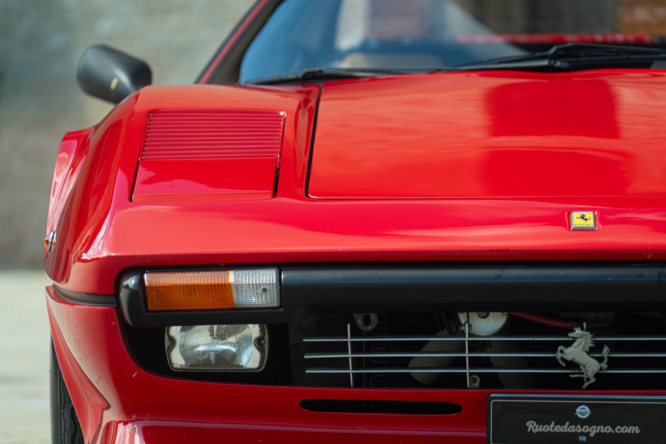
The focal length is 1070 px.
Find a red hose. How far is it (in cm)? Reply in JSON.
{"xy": [547, 320], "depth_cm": 159.9}
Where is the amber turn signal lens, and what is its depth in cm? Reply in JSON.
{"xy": [212, 289], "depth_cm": 152.5}
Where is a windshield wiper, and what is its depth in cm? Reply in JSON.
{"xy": [330, 75], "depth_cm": 221.2}
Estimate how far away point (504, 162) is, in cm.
162.0
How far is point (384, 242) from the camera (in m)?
1.50
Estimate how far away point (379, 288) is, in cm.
150.8
